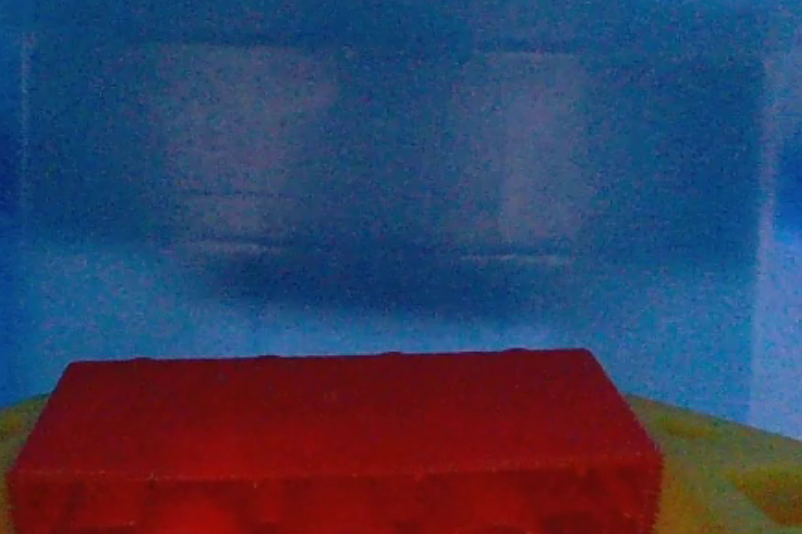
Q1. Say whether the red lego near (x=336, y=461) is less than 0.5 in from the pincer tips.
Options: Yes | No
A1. No

